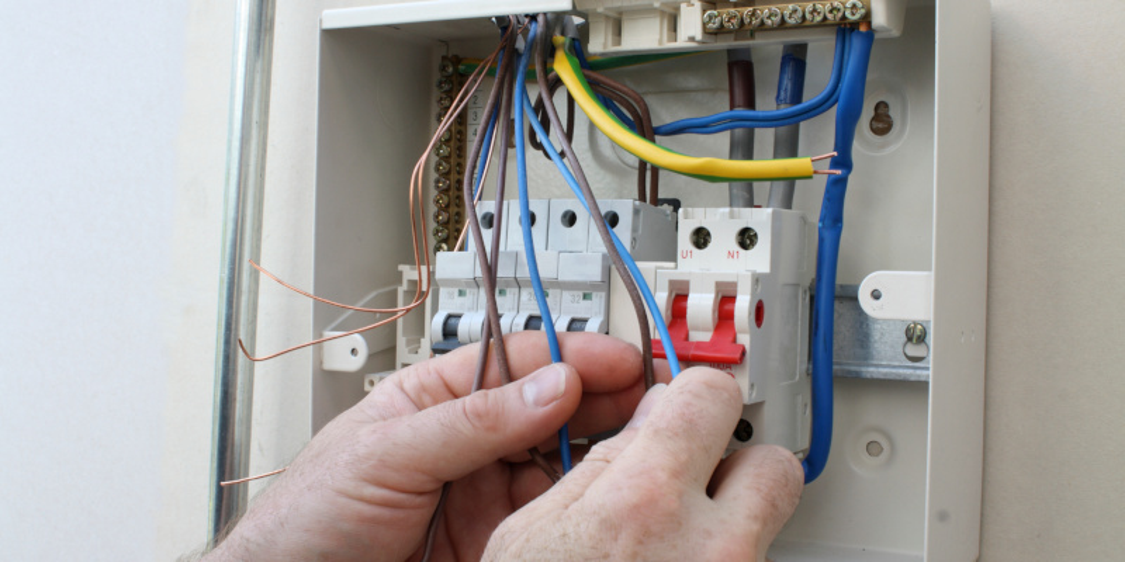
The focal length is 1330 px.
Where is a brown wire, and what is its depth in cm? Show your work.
Position in the image: (598, 217)
Opposite edges: (539, 14), (654, 382)
Apparent size = √((654 - 539)² + (382 - 14)²) = 386 px
Real size ≈ 14.4 cm
Distance = focal length × real size / apparent size = 1330 × 14.4 / 386 = 49.6 cm
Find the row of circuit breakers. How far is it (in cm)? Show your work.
Position in the image: (686, 278)
Opposite edges: (439, 253), (807, 326)
Apparent size = √((807 - 439)² + (326 - 253)²) = 375 px
Real size ≈ 14.8 cm
Distance = focal length × real size / apparent size = 1330 × 14.8 / 375 = 52.5 cm
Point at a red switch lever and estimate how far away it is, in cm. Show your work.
Position in the image: (703, 349)
Opposite edges: (653, 340), (744, 346)
Apparent size = √((744 - 653)² + (346 - 340)²) = 91 px
Real size ≈ 3.4 cm
Distance = focal length × real size / apparent size = 1330 × 3.4 / 91 = 49.7 cm
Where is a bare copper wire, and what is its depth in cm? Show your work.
Position in the image: (415, 228)
Opposite edges: (263, 360), (497, 48)
Apparent size = √((497 - 263)² + (360 - 48)²) = 390 px
Real size ≈ 17.8 cm
Distance = focal length × real size / apparent size = 1330 × 17.8 / 390 = 60.7 cm
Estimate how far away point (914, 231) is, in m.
0.565
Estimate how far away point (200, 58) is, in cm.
72.2
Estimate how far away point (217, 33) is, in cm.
71.9
